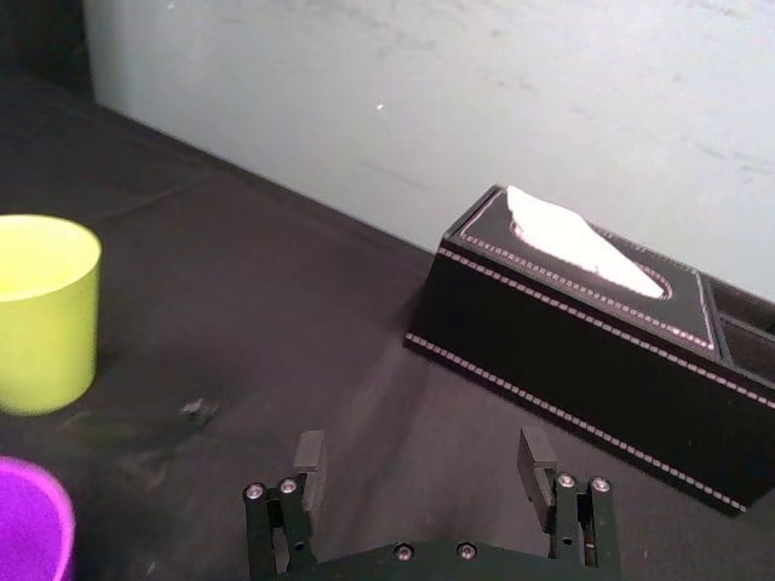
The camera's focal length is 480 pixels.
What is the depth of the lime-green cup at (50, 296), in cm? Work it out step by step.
Real size ≈ 9.6 cm
Edge pixels: (50, 217), (50, 410)
Size in the image = 410 - 217 = 193 px
Distance from the camera = focal length · real size / size in the image = 480 · 9.6 / 193 = 23.9 cm
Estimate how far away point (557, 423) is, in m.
0.321
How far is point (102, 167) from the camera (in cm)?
44.2
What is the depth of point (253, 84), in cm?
76.5
